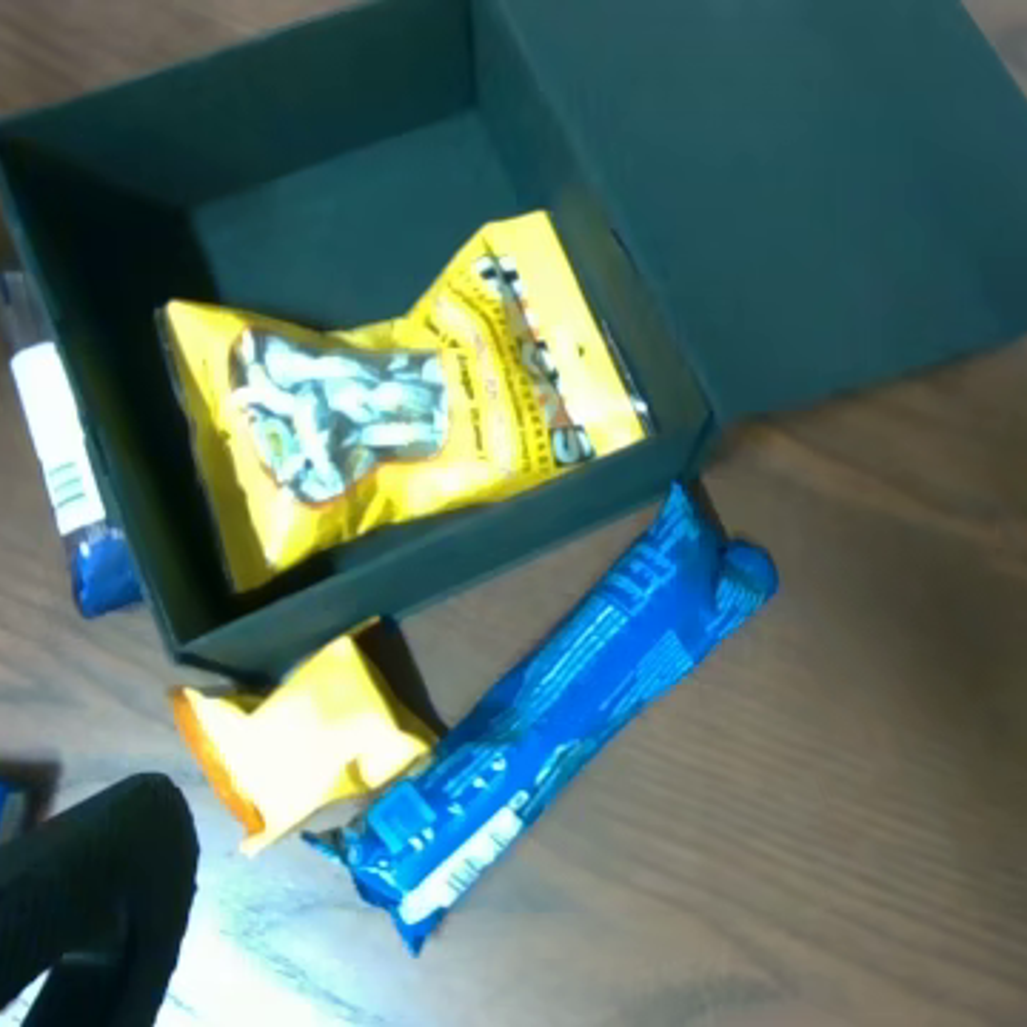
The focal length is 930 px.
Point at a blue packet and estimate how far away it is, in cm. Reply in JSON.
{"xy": [691, 583], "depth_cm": 31.8}
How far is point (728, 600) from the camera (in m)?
0.33
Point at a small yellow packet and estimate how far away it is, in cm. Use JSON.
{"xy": [298, 751], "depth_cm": 30.4}
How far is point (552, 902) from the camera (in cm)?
32.8
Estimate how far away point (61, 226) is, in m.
0.33
